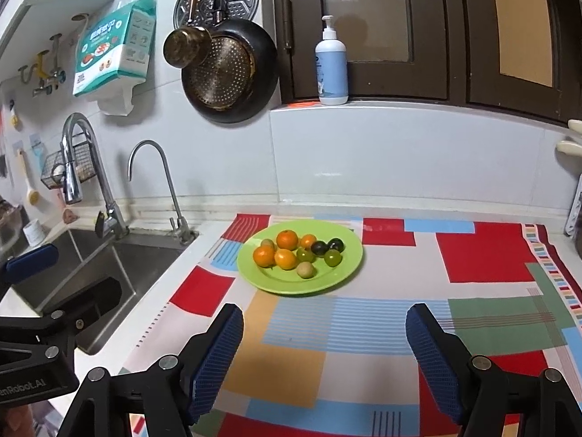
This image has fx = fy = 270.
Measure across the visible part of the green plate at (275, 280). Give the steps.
Physical size ≈ 21.3 cm
Edge pixels: (237, 259), (362, 255)
Size in the image = sqrt((362 - 237)^2 + (259 - 255)^2) = 125 px
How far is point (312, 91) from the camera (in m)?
0.527
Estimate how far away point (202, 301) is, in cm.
38.9
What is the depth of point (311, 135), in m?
0.513
